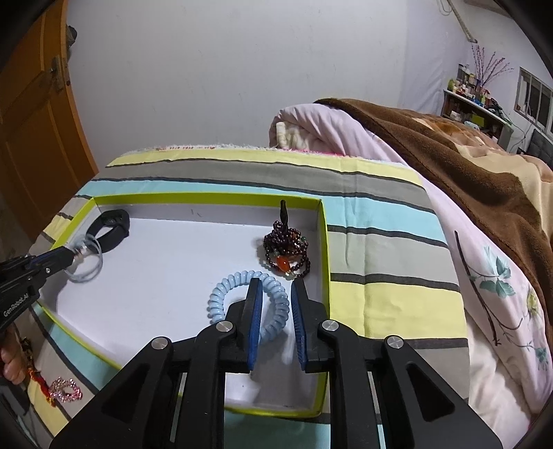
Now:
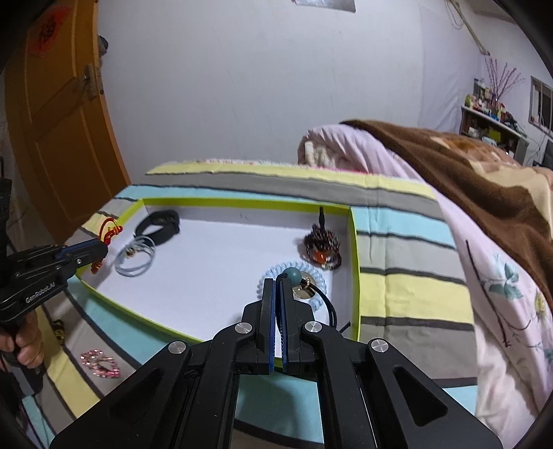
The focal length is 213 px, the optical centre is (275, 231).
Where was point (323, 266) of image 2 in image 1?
[287, 275]
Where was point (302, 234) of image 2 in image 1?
[263, 233]
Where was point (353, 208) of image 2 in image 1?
[324, 199]
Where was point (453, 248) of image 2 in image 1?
[444, 245]
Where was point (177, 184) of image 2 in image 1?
[133, 177]
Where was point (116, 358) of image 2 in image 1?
[77, 382]
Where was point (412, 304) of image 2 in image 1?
[397, 321]
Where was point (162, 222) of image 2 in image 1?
[112, 223]
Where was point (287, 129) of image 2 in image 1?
[260, 110]
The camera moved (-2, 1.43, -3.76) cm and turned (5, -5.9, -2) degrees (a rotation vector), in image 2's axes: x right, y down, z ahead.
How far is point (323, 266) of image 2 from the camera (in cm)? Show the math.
Same point in image 1: (287, 275)
Lens distortion: small
Without the rotation = (287, 275) rotated by (-5, 5.9, 2) degrees = (308, 296)
Parallax in y = 296 − 266 = 30 px
Pixels from centre = 296 − 231 = 65 px
Depth = (focal length × move down − pixels from centre × move ahead) / parallax = (213 × 1.43 − 65 × (-3.76)) / 30 = (304.59 − (-244.4)) / 30 = 548.99 / 30 = 18.3 cm
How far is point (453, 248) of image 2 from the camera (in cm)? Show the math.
Same point in image 1: (444, 245)
Lens distortion: too large to triangulate
Depth by eye ≈ 18.2 cm
